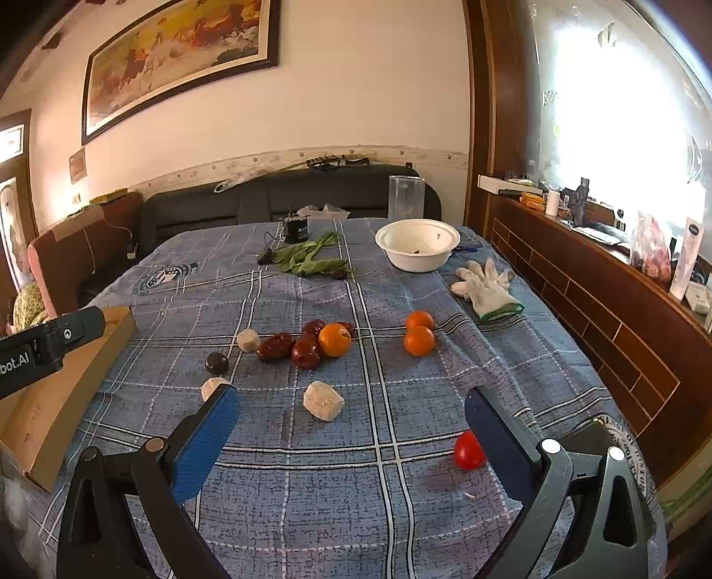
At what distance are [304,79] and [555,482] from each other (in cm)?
183.6

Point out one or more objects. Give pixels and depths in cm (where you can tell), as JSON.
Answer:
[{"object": "white bowl", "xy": [417, 250]}, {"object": "dark round fruit", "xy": [217, 363], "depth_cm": 26.3}, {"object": "wooden cabinet", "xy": [601, 303]}, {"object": "orange", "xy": [335, 340], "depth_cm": 28.1}, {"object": "red tomato", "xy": [467, 450], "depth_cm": 16.8}, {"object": "white glove", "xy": [487, 292], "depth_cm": 35.9}]

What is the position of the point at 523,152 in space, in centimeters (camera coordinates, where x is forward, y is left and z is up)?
(90.6, -77.5, 69.4)

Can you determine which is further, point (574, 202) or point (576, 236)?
point (574, 202)

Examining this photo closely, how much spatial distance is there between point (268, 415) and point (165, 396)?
0.124 metres

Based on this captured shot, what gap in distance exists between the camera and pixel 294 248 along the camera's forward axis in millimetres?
529

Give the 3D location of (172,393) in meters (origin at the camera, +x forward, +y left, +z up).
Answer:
(0.237, 0.191, -0.092)

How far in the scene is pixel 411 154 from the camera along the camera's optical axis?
1.418 m

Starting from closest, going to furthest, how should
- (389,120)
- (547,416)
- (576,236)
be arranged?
1. (547,416)
2. (576,236)
3. (389,120)

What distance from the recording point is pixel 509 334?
1.023ft

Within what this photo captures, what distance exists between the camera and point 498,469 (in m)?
0.068

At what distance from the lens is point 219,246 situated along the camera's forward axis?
0.612 m

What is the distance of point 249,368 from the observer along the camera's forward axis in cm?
27.7

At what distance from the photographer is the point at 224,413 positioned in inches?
3.50

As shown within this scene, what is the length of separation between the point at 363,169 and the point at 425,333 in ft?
4.321

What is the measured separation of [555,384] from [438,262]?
27.4cm

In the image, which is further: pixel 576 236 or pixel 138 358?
pixel 576 236

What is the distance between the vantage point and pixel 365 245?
0.579 m
